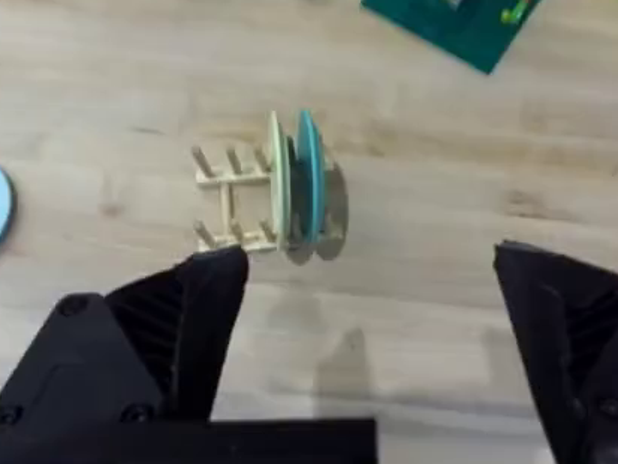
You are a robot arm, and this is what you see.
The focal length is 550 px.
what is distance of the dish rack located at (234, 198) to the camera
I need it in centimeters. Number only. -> 51.8
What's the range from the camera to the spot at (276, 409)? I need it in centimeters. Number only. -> 46.4
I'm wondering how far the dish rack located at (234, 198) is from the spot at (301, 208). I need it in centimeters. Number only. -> 10.2
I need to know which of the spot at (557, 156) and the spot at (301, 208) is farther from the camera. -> spot at (557, 156)
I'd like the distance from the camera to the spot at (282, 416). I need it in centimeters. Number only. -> 46.2
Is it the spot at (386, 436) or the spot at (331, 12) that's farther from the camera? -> spot at (331, 12)
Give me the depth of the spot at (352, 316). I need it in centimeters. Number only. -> 48.2
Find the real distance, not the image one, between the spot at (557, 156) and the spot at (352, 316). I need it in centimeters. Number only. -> 25.5
